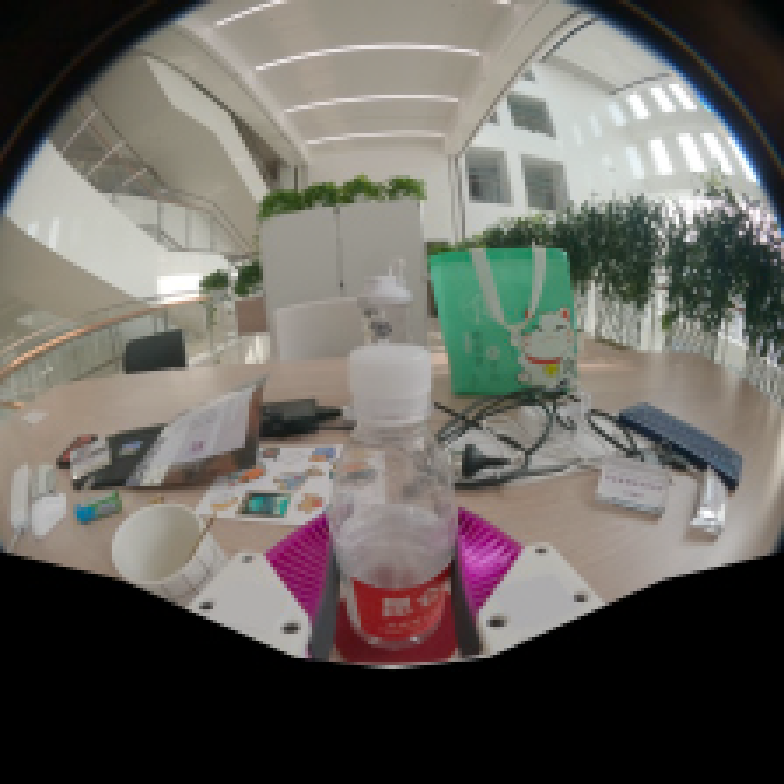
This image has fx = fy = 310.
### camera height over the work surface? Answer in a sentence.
It's 20.0 centimetres up.

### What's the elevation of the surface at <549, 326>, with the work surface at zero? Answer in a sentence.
Its height is 13.1 centimetres.

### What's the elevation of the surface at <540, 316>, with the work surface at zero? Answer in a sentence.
It's 14.5 centimetres up.

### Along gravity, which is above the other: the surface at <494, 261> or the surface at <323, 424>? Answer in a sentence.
The surface at <494, 261> is higher.

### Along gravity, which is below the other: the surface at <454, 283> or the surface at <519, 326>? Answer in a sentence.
It's the surface at <519, 326>.

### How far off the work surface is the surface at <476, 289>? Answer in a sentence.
Its height is 18.5 centimetres.

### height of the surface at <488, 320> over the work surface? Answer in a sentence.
Its height is 13.6 centimetres.

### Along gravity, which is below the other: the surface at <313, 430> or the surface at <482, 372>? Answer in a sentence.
It's the surface at <313, 430>.

